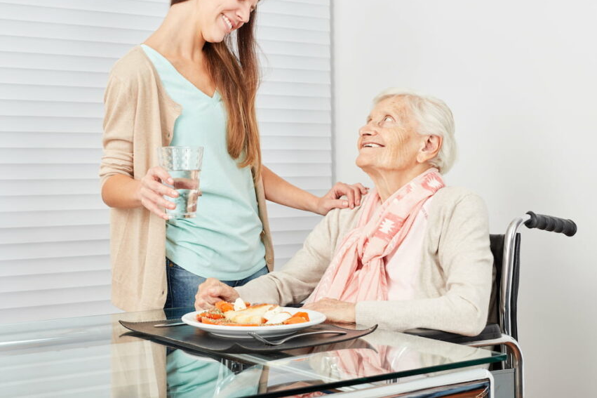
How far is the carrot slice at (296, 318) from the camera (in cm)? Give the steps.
Opposite edges: (283, 322), (309, 318)
True size ≈ 4.4 cm
Size in the image = √((309 - 283)² + (322 - 318)²) = 26 px
Focal length ≈ 720 px
Distance from the camera = focal length · true size / size in the image = 720 · 4.4 / 26 = 121.8 cm
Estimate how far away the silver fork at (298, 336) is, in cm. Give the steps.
Opposite edges: (253, 338), (346, 333)
True size ≈ 14.5 cm
Size in the image = √((346 - 253)² + (338 - 333)²) = 93 px
Distance from the camera = focal length · true size / size in the image = 720 · 14.5 / 93 = 112.3 cm
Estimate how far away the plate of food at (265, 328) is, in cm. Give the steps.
Opposite edges: (192, 326), (325, 315)
True size ≈ 22.4 cm
Size in the image = √((325 - 192)² + (326 - 315)²) = 133 px
Distance from the camera = focal length · true size / size in the image = 720 · 22.4 / 133 = 121.3 cm
